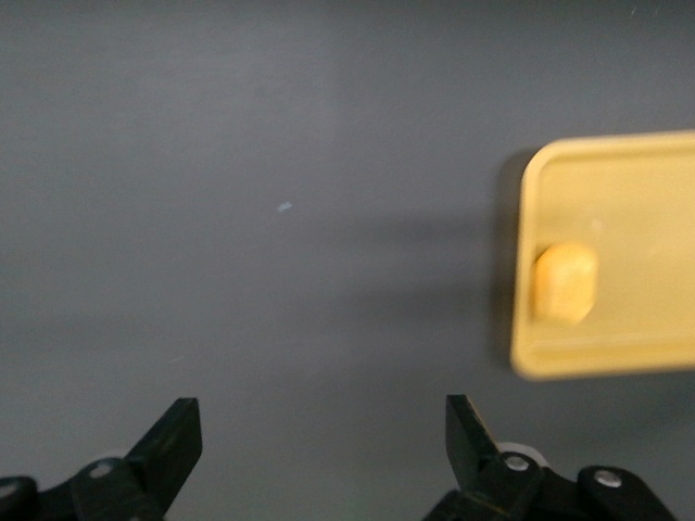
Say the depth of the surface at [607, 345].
50.0 cm

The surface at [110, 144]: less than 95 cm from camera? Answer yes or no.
Yes

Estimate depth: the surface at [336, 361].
49.3 cm

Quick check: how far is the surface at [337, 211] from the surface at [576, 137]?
25.9 cm

